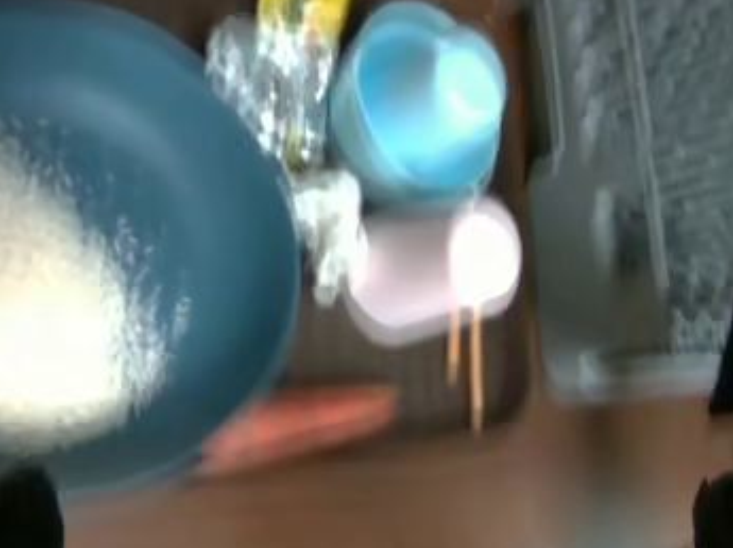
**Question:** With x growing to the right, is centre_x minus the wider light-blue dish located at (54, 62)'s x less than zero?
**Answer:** No.

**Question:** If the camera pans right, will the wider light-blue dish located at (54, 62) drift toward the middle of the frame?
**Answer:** No.

